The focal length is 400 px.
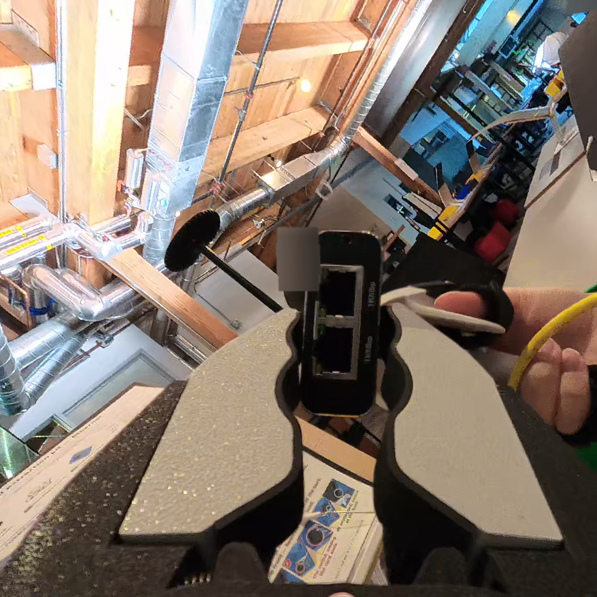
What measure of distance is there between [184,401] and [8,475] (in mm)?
4659

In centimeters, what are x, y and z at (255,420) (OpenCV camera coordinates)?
(-0.8, 2.6, 8.2)

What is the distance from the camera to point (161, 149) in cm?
311.9

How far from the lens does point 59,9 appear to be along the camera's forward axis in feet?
7.741

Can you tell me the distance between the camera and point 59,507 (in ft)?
0.221

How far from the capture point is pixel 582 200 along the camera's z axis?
1203 millimetres

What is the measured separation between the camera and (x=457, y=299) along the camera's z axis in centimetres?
20.0

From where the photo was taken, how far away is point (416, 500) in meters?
0.063

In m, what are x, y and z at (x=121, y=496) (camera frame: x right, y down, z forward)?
(-0.029, 0.034, 0.069)

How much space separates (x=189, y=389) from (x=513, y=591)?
72 mm

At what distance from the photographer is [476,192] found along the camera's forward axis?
4.520 m

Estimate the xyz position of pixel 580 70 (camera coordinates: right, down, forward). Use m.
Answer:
(0.580, -0.458, 0.802)

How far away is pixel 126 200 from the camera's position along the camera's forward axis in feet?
11.756

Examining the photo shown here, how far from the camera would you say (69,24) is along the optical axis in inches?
94.94
